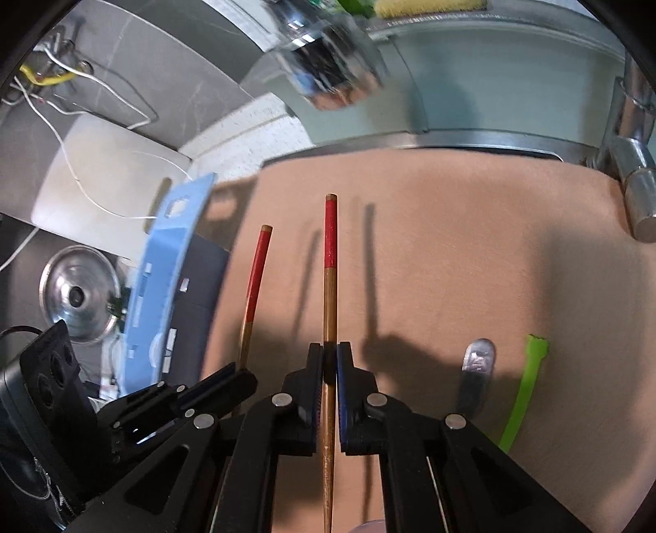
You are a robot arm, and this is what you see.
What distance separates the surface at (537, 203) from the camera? about 4.3 in
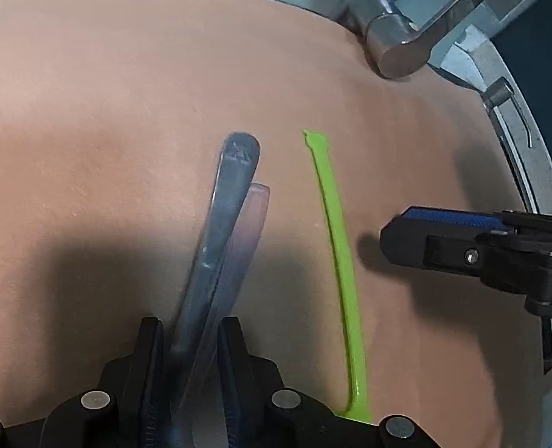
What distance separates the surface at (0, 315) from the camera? about 3.8 in
